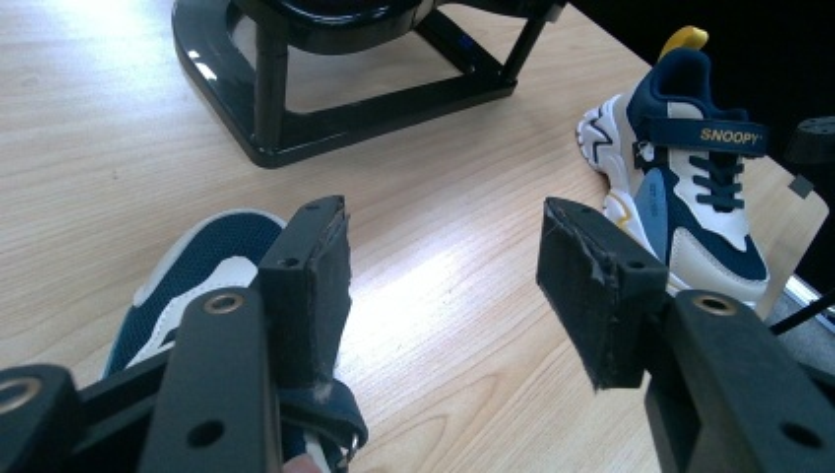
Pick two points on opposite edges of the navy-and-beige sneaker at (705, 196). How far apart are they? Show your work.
True span ≈ 17.5 cm
Endpoints: (624, 95), (769, 275)
Span in the image = √((769 - 624)² + (275 - 95)²) = 231 px
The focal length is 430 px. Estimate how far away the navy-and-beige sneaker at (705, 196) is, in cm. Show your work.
Depth = focal length · true span / span in the image = 430 · 17.5 / 231 = 32.6 cm
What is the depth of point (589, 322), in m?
0.088
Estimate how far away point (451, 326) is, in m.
0.244
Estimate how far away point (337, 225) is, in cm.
9.7
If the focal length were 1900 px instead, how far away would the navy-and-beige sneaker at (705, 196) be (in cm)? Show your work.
Depth = focal length · true span / span in the image = 1900 · 17.5 / 231 = 143.9 cm
